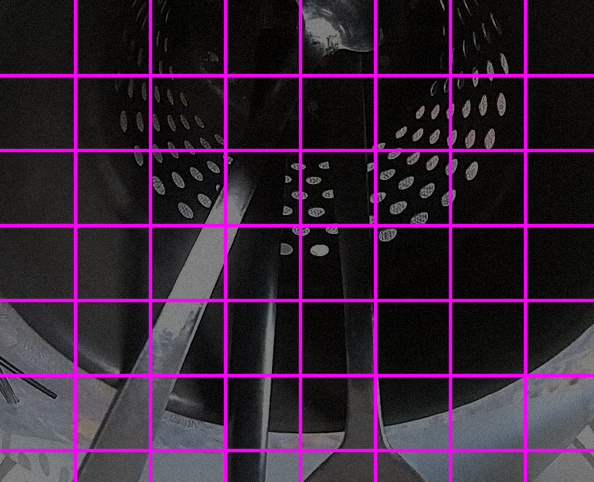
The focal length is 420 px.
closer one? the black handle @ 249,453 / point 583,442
black handle @ 249,453
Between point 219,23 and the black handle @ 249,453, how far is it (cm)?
10
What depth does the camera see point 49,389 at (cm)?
24
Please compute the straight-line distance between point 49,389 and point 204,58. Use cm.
26
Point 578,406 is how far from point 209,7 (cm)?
44
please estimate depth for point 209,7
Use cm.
9
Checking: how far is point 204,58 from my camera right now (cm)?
10
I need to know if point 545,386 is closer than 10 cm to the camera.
Nope
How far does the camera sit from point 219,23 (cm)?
10
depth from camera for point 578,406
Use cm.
32
